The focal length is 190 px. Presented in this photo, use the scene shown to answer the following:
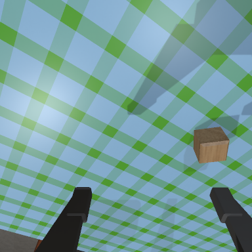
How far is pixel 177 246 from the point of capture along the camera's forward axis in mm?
225

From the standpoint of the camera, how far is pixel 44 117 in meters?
0.123

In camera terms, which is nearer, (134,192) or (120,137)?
(120,137)

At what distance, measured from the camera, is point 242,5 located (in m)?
0.084

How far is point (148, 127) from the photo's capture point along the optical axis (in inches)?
4.92

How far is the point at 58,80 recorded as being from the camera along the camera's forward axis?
10.8 cm

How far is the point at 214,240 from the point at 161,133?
172 millimetres

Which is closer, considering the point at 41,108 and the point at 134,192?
the point at 41,108

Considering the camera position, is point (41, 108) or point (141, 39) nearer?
point (141, 39)

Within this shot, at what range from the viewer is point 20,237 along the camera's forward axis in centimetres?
220.0

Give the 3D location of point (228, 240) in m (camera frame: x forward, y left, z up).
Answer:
(0.212, -0.118, -0.132)

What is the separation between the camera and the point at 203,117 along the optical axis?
0.119 meters

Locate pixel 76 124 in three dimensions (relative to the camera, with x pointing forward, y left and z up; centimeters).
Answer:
(12.5, 3.3, 0.1)

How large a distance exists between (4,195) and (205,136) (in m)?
0.181

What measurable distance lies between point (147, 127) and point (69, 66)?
0.198 feet

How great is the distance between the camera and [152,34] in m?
0.092

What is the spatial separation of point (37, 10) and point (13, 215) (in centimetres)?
19.4
